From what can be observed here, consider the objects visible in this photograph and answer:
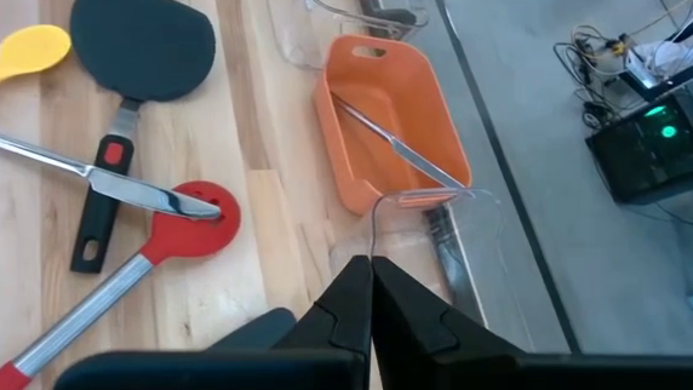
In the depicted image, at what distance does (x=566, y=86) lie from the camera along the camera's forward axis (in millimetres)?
2726

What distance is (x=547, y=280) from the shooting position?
1882mm

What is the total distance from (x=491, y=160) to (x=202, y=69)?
1.862 m

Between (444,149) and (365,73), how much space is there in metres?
0.142

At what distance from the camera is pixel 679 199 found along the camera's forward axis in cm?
264.4

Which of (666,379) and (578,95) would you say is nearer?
(666,379)

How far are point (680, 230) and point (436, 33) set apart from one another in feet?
6.849

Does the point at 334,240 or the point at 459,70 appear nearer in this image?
the point at 334,240

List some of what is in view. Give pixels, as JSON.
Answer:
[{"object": "pale utensil", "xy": [396, 150]}, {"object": "clear plastic bin", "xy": [436, 222]}]

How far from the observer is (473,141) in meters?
2.038

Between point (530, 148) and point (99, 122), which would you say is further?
point (530, 148)

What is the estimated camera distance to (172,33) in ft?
1.306

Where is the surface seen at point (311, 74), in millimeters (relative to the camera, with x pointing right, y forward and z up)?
(-45, 510, 154)

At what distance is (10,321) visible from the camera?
276mm

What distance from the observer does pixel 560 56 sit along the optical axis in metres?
2.865

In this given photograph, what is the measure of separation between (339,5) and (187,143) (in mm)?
333

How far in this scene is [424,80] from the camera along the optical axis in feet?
1.648

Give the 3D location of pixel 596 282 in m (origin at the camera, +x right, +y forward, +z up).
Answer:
(1.282, 2.048, -0.451)
